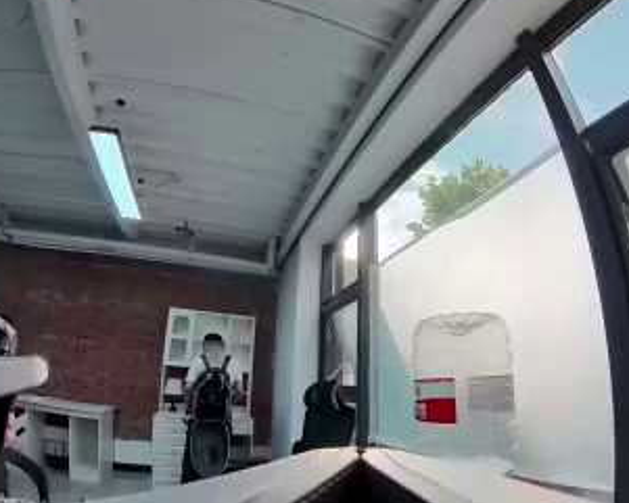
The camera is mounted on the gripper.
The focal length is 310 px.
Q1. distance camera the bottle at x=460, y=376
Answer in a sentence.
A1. Relative to the camera, the bottle at x=460, y=376 sits at a depth of 0.574 m.

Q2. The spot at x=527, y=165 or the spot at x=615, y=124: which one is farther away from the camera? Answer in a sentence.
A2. In this photo, of the spot at x=527, y=165 and the spot at x=615, y=124, the more distant one is the spot at x=527, y=165.

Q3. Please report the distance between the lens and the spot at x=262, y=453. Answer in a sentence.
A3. The camera sees the spot at x=262, y=453 at a depth of 3.328 m.

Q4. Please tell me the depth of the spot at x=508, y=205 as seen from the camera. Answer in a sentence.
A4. Looking through the camera, the spot at x=508, y=205 is about 1.178 m away.

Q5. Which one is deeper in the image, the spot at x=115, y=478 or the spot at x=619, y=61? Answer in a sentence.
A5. Comparing how far the spot at x=619, y=61 and the spot at x=115, y=478 are from the camera, the farther is the spot at x=115, y=478.

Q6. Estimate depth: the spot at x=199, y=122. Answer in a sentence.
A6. The camera is separated from the spot at x=199, y=122 by 2.310 m.

